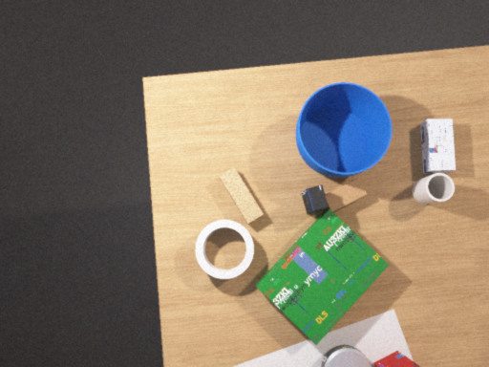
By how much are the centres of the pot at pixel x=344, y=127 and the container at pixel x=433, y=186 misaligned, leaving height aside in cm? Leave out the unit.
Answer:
19
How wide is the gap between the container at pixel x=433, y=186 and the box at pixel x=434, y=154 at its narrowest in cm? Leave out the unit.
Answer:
1
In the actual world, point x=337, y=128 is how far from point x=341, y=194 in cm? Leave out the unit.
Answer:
13
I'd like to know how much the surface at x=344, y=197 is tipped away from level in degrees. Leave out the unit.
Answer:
0
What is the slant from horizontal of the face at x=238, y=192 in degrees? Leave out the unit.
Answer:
0
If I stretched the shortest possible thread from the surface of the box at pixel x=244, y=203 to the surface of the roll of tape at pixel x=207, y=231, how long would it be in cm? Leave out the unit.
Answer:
1
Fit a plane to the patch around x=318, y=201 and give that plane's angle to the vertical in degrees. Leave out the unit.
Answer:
90
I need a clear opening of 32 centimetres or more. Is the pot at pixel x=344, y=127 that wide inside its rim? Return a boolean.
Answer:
false
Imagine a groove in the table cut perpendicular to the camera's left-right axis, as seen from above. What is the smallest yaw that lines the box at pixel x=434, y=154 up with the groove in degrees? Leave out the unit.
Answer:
1
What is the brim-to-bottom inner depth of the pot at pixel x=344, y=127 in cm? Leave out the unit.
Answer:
10
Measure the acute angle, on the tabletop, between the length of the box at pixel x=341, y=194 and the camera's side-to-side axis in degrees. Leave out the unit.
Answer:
27
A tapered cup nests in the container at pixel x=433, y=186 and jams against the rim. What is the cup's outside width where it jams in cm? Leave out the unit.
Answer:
4
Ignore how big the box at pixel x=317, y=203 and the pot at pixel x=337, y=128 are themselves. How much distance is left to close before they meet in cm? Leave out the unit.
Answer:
2
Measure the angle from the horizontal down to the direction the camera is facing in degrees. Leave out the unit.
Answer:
83
